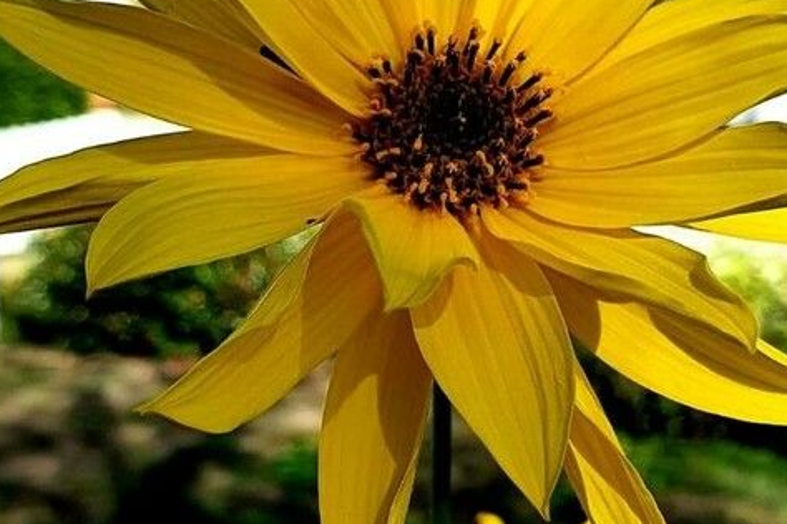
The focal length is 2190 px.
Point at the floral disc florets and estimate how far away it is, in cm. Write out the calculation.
Pixel: (454, 125)
Edges: (371, 108), (535, 140)
Apparent size = √((535 − 371)² + (140 − 108)²) = 167 px
Physical size ≈ 1.6 cm
Distance = focal length × physical size ÷ apparent size = 2190 × 1.6 ÷ 167 = 21.0 cm
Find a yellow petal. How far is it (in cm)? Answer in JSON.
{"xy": [166, 68], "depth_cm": 18.9}
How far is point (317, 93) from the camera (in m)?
0.202
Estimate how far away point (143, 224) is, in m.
0.179
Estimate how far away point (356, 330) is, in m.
0.185
